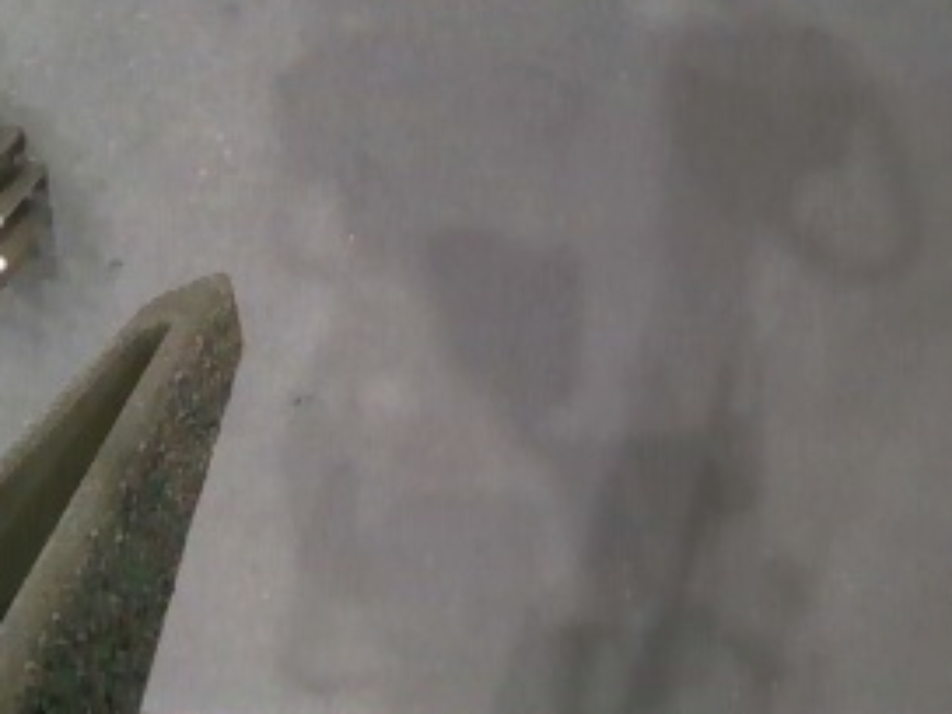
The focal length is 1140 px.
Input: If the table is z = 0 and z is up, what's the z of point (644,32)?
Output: Its height is 0 centimeters.
